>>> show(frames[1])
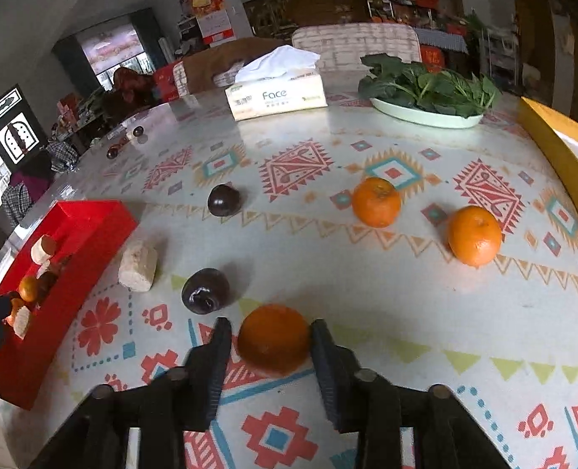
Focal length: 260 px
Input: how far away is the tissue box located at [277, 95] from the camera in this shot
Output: 0.325 m
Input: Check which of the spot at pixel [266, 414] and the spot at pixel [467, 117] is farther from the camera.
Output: the spot at pixel [467, 117]
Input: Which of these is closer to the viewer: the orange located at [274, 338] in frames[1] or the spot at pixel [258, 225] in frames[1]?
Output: the orange located at [274, 338] in frames[1]
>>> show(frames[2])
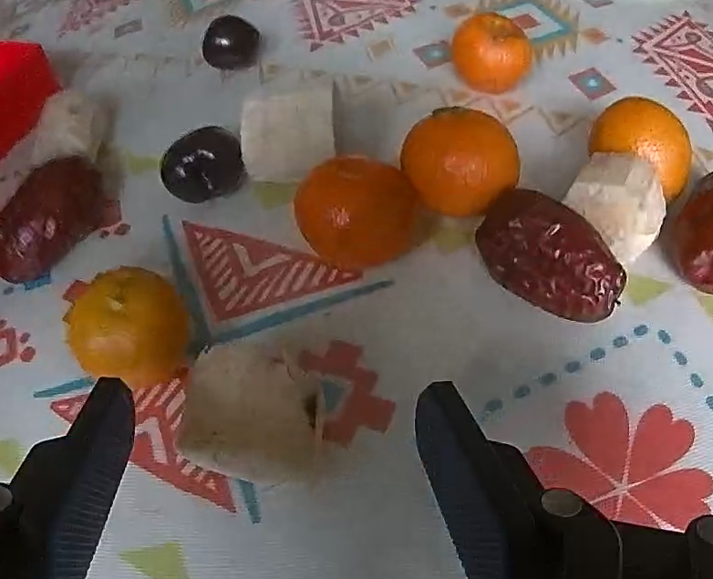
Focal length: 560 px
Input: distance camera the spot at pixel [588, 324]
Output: 0.150 m
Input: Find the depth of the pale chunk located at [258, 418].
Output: 0.106 m
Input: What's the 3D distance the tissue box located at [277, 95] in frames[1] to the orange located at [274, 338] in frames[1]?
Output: 0.329 m
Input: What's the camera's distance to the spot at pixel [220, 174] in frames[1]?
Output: 0.260 m
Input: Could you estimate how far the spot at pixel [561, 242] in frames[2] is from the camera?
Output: 0.137 m
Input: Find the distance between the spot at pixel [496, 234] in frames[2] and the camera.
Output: 0.147 m
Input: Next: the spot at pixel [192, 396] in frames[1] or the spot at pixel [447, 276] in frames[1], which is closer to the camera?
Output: the spot at pixel [192, 396] in frames[1]
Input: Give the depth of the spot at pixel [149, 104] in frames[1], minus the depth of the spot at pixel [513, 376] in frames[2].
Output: 2.817 m
